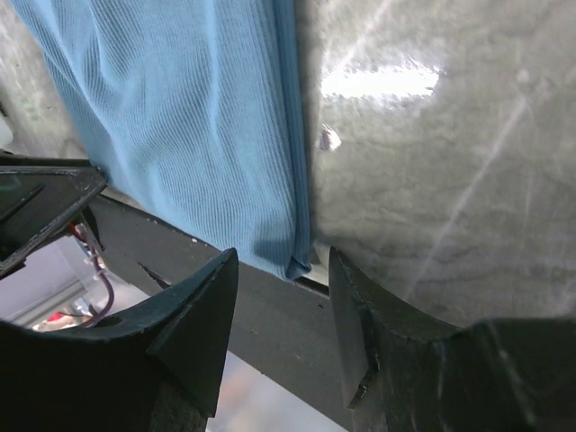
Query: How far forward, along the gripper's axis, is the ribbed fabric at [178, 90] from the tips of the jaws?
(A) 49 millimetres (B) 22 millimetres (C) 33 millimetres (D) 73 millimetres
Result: (A)
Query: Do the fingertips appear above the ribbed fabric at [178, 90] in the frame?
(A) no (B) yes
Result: (A)
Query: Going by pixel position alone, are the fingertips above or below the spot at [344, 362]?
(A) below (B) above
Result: (B)
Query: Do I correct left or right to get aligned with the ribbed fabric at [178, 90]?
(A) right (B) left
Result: (B)
